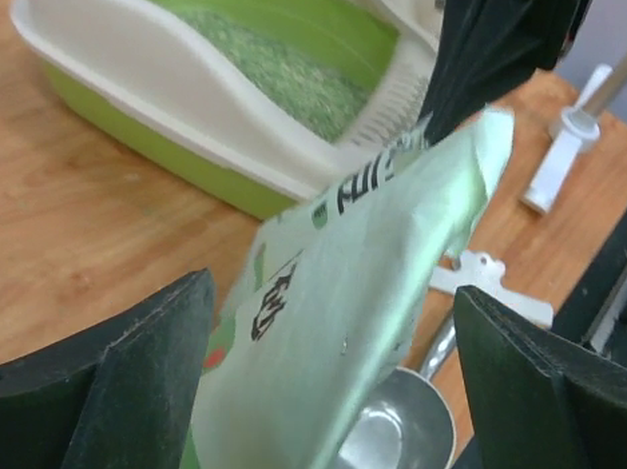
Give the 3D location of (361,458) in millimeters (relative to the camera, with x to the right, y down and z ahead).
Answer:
(33, 151, 353)

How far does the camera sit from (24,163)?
16.80 inches

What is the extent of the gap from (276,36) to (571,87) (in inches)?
17.45

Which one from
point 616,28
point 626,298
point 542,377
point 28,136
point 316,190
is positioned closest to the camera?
point 542,377

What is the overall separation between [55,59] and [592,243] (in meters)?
0.53

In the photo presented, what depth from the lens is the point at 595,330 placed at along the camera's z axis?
0.48 m

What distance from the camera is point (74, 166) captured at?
43.8 centimetres

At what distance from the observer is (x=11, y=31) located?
20.10 inches

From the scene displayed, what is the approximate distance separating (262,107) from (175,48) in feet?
0.23

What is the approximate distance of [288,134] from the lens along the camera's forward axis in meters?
0.36

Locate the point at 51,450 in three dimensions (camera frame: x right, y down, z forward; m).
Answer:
(-0.034, 0.028, 0.069)

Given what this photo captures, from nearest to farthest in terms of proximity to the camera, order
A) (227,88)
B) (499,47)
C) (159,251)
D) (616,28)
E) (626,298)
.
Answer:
(499,47) → (227,88) → (159,251) → (626,298) → (616,28)

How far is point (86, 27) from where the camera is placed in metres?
0.37

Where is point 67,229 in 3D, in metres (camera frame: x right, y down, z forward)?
(-0.187, -0.004, 0.402)

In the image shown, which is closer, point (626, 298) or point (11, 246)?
point (11, 246)

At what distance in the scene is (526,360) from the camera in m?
0.09

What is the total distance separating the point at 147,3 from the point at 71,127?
0.531ft

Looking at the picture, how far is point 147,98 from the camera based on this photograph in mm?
379

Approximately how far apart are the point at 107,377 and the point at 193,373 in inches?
2.08

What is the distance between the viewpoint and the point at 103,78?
0.38 metres

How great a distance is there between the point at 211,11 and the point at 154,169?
243 millimetres

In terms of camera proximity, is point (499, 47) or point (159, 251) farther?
point (159, 251)

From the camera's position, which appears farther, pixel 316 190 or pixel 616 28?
pixel 616 28
